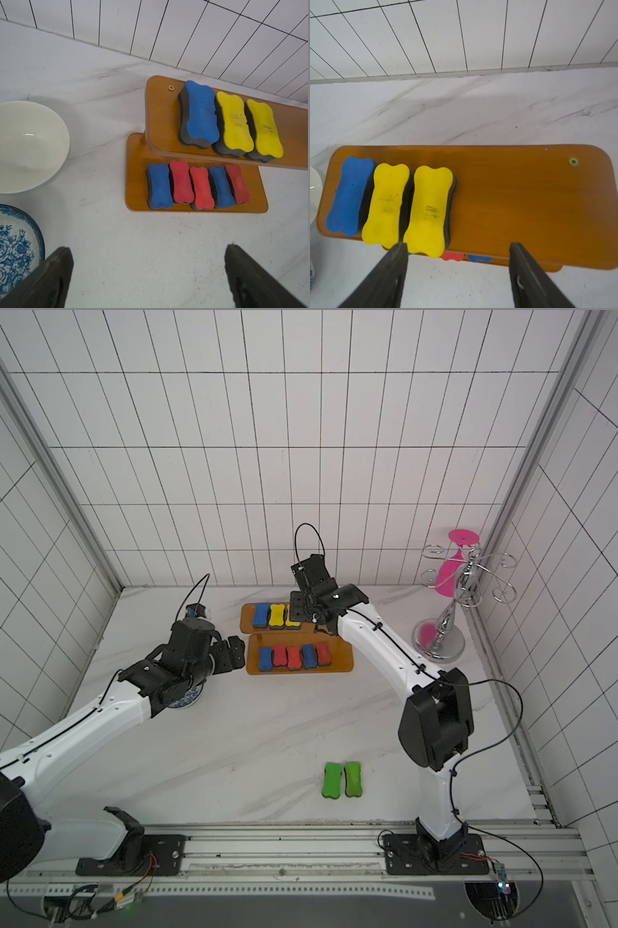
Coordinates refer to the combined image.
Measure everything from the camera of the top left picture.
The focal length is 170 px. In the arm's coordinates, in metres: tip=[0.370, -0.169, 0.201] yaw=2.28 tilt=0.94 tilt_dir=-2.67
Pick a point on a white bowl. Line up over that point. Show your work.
White bowl: at (13, 146)
Where the gripper would land: (105, 244)
Gap right in the image ≈ -0.149 m
Gap up in the image ≈ 0.127 m
Image right, in the arm's axes = (cos(yaw), sin(yaw)) = (cos(2.28), sin(2.28)) = (-0.651, 0.759)
Image up, in the arm's axes = (-sin(yaw), cos(yaw)) = (-0.759, -0.651)
Move = gap right × image right + gap up × image up = -0.149 × (-0.651, 0.759) + 0.127 × (-0.759, -0.651) = (0.001, -0.196) m
Goal = tip + move = (0.370, -0.169) + (0.001, -0.196) = (0.371, -0.365) m
Distance to move = √(0.001² + (-0.196)²) = 0.196 m
Lined up before the move (within 0.02 m)? 0.196 ≥ 0.02, so no
